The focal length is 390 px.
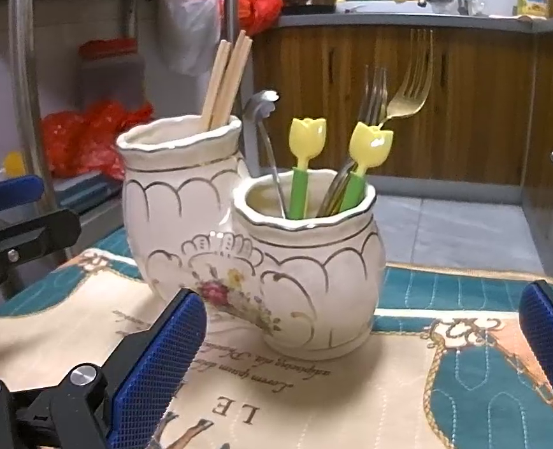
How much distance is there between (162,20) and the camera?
3.141 ft

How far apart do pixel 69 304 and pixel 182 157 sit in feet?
0.612

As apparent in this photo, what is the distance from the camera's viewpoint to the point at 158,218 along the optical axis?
222 millimetres

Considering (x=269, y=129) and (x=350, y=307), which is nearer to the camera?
(x=350, y=307)

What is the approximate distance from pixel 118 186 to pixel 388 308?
0.529 metres

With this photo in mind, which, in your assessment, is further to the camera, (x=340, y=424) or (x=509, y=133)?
(x=509, y=133)

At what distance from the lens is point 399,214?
4.981 ft

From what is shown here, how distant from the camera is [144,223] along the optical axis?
8.92 inches

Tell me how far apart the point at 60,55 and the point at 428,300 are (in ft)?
3.066

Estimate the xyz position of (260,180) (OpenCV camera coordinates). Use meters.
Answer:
(-0.010, -0.027, 0.244)

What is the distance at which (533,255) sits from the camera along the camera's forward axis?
3.696 feet

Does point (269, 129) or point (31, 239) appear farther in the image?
point (269, 129)

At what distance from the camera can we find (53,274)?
33.8cm

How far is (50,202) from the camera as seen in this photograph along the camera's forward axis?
1.585 ft

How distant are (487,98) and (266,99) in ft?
4.636

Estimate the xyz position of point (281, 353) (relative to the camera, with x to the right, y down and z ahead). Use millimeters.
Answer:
(0, 83, 244)

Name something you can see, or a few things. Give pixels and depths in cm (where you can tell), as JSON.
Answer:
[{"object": "steel shelf rack", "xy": [25, 15]}, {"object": "shorter holder", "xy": [309, 263], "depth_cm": 19.8}, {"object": "metal spoon", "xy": [260, 108], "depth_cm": 25.1}, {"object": "taller holder", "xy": [178, 200], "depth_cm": 21.9}]

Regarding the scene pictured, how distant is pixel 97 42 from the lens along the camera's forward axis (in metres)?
0.808
